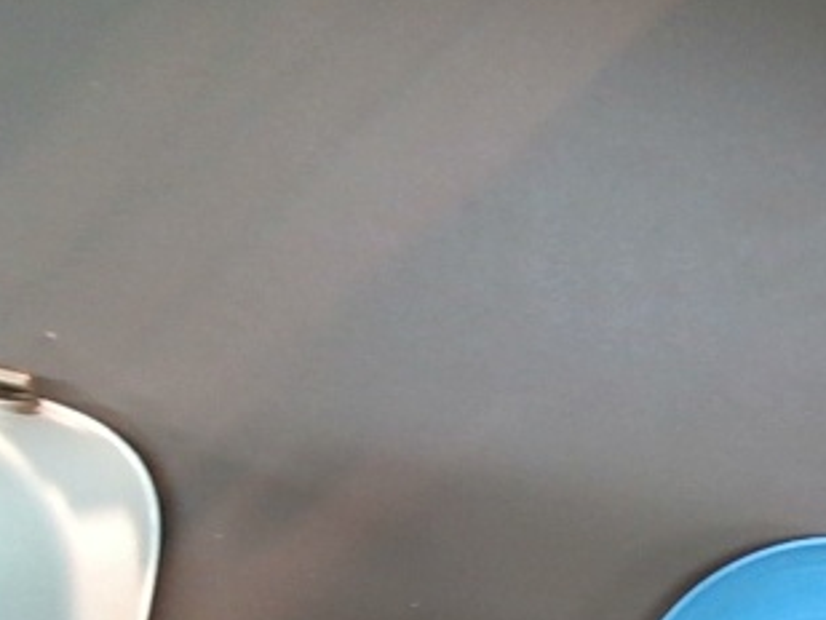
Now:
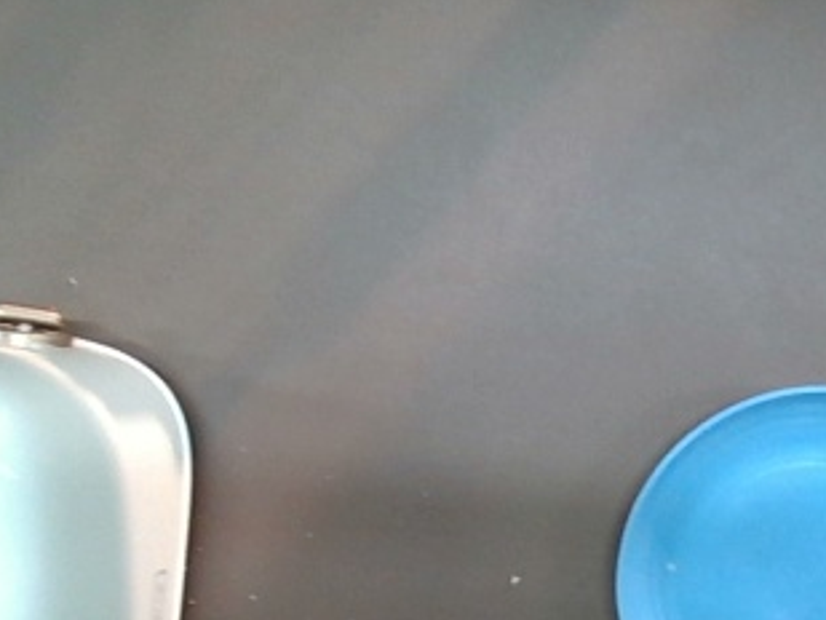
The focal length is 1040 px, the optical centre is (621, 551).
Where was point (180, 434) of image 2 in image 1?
[149, 517]
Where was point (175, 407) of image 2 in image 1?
[147, 487]
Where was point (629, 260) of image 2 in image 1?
[665, 376]
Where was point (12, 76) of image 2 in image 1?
[10, 108]
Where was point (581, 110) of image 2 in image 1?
[630, 211]
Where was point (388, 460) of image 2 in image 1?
[378, 565]
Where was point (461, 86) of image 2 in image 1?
[501, 171]
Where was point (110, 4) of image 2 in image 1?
[128, 43]
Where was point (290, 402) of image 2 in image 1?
[276, 490]
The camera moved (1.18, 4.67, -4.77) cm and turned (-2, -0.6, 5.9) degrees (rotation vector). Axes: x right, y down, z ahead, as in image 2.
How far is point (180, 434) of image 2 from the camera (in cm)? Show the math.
Same point in image 1: (149, 517)
Lens distortion: small
Corrected for the turn = (149, 517) rotated by (2, 0.6, -5.9) degrees = (159, 529)
Parallax in y = 529 - 434 = 95 px
Pixels from centre = 529 - 551 = -22 px
Depth = (focal length · move down - pixels from centre · move ahead) / parallax = (1040 · 4.67 - (-22) · (-4.77)) / 95 = (4856.8 - 104.94) / 95 = 4751.86 / 95 = 50.0 cm
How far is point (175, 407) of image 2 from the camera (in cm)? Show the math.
Same point in image 1: (147, 487)
Lens distortion: small
Corrected for the turn = (147, 487) rotated by (2, 0.6, -5.9) degrees = (153, 499)
Parallax in y = 499 - 407 = 92 px
Pixels from centre = 499 - 551 = -52 px
Depth = (focal length · move down - pixels from centre · move ahead) / parallax = (1040 · 4.67 - (-52) · (-4.77)) / 92 = (4856.8 - 248.04) / 92 = 4608.76 / 92 = 50.1 cm
